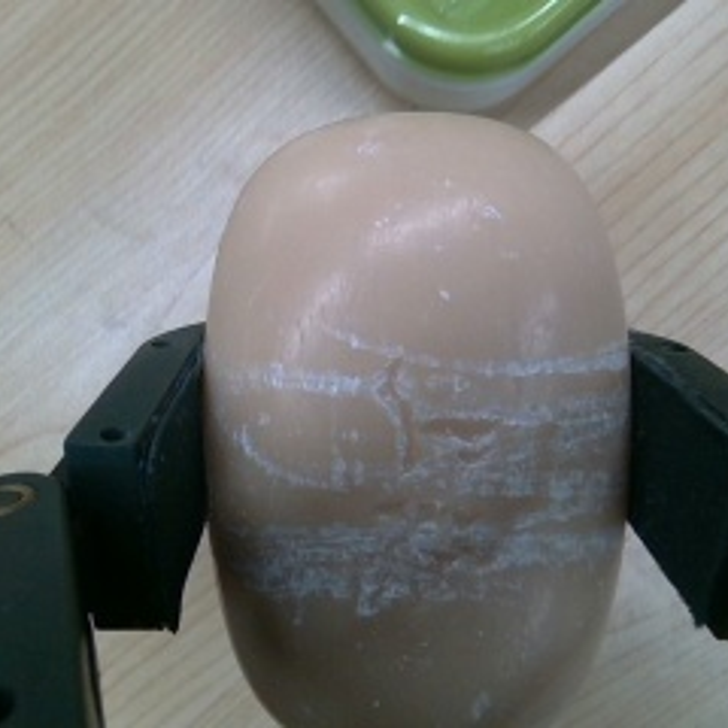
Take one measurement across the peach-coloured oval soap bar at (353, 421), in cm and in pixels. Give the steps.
Real span ≈ 4.8 cm
Opposite edges: (207, 421), (626, 421)
Apparent span = 626 − 207 = 419 px
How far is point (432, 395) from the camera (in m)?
0.07
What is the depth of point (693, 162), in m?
0.15
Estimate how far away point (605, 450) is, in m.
0.07
